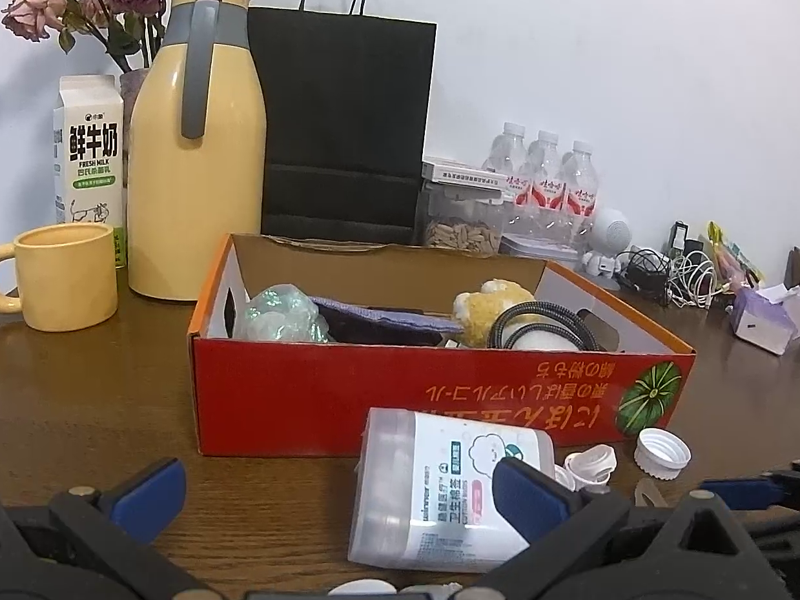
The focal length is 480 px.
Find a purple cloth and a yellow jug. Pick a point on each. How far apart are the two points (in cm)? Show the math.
Purple cloth: at (376, 318), depth: about 30.4 cm
Yellow jug: at (198, 170), depth: about 39.9 cm
Gap across the image: about 20.4 cm
Depth gap = 39.9 - 30.4 = 9.5 cm
Total distance = sqrt(gap across the image^2 + depth gap^2) = sqrt(20.4^2 + 9.5^2) = 22.5 cm
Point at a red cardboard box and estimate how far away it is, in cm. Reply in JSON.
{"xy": [440, 389], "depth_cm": 24.5}
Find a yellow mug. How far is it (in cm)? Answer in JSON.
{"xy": [66, 276], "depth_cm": 34.9}
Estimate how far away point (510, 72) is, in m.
0.619
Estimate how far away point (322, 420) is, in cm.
24.5
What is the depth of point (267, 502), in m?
0.224
